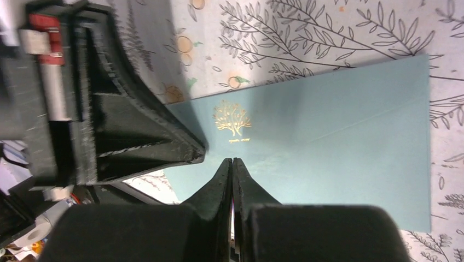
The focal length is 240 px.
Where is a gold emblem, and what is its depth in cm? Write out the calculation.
Position in the image: (231, 118)
Edges: (217, 105), (240, 128)
Size in pixels = sqrt((240 - 217)**2 + (128 - 105)**2) = 33 px
Actual size ~ 2.4 cm
Depth = focal length * actual size / size in pixels = 240 * 2.4 / 33 = 17.5 cm
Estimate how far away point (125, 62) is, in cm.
13.4
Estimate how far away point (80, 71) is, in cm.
11.2
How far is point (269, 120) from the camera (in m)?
0.156
